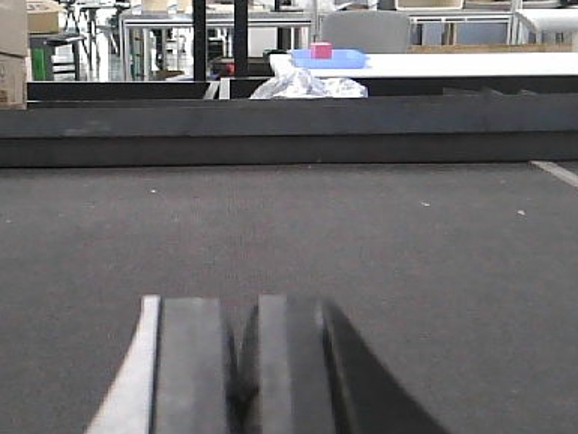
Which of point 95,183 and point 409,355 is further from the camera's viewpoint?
point 95,183

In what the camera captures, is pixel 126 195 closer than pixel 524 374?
No

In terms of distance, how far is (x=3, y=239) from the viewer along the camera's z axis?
2.231 feet

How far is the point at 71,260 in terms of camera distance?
2.073 feet

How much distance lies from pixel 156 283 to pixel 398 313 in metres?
0.189

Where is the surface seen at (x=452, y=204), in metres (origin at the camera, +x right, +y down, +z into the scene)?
(0.169, -0.013, 0.785)

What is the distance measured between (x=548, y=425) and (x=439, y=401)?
5.8 centimetres

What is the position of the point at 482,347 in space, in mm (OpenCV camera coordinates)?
(125, 84, 506)

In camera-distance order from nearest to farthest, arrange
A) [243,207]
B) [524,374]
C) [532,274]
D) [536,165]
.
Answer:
1. [524,374]
2. [532,274]
3. [243,207]
4. [536,165]

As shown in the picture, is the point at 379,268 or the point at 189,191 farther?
the point at 189,191

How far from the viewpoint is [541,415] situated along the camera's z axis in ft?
1.440

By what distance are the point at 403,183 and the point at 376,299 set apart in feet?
0.990

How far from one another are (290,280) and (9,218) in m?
0.317

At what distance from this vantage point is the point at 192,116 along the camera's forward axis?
0.922m

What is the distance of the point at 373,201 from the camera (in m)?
0.789

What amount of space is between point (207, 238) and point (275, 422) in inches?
23.69

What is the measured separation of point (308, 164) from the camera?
93.1 centimetres

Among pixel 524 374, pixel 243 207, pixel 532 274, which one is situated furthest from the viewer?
pixel 243 207

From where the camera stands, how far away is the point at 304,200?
790 mm

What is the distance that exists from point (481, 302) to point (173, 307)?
489 millimetres

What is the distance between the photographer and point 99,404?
0.448 m

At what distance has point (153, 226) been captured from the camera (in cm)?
71.4

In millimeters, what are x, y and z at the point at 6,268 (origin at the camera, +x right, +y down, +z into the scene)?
(-236, 43, 616)
